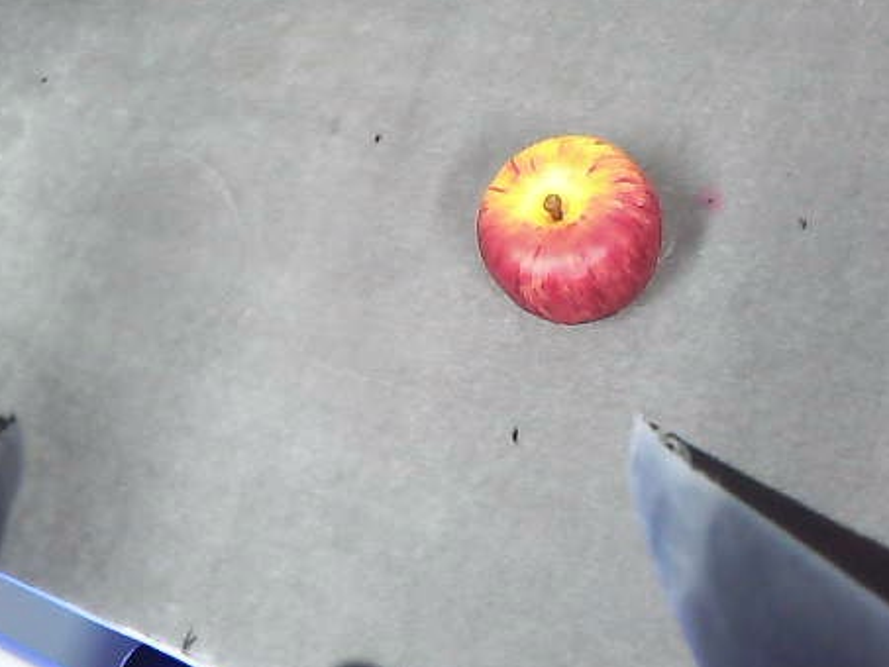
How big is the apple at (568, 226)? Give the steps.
Physical size ≈ 7.2 cm
Edge pixels: (505, 163), (637, 295)
Apparent size = √((637 - 505)² + (295 - 163)²) = 187 px
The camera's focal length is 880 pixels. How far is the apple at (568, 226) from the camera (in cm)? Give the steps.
Depth = focal length × physical size / apparent size = 880 × 7.2 / 187 = 33.9 cm
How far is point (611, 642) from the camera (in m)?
0.332
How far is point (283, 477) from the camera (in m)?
0.392
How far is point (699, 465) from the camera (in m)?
0.116
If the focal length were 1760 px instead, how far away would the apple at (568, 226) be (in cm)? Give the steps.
Depth = focal length × physical size / apparent size = 1760 × 7.2 / 187 = 67.8 cm
